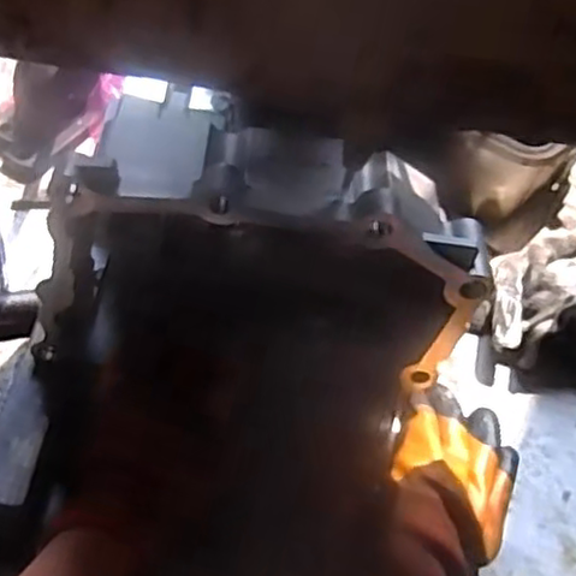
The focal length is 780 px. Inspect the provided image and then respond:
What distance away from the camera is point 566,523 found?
22.08 inches

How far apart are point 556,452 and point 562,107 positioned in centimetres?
38.6

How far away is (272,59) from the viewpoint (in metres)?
0.260

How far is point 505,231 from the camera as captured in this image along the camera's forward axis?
75.4cm

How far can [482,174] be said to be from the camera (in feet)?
2.301

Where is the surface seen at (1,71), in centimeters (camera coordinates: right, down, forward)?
(-29.6, -22.3, 77.6)

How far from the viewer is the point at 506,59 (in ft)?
0.829

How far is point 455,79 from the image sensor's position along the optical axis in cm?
26.2

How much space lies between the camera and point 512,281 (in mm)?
648

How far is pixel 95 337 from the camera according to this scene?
0.490 metres

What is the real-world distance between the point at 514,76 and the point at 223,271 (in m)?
0.263

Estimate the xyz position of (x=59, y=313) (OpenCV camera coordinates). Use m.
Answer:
(-0.134, 0.015, 0.441)

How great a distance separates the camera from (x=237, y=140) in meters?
0.432

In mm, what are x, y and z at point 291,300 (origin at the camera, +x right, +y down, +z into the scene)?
(0, 8, 499)
